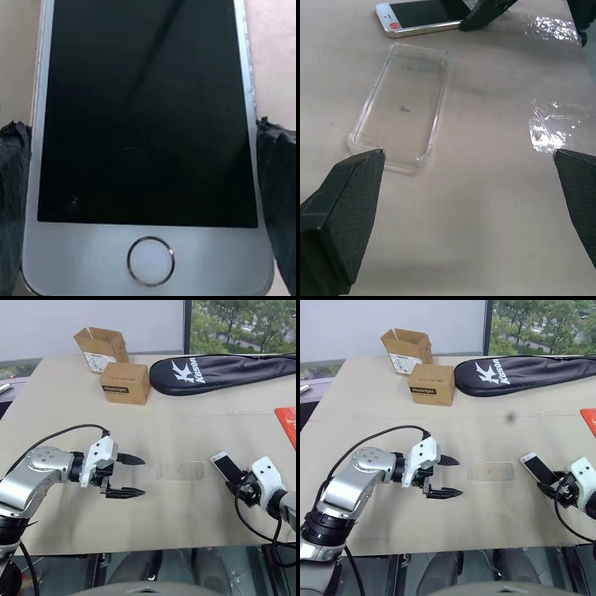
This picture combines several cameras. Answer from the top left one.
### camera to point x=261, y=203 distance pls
It's 100 millimetres away.

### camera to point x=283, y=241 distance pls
It's 91 millimetres away.

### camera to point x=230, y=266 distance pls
It's 95 millimetres away.

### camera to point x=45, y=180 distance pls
It's 94 millimetres away.

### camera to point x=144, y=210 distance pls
It's 96 millimetres away.

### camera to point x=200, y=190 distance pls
It's 99 millimetres away.

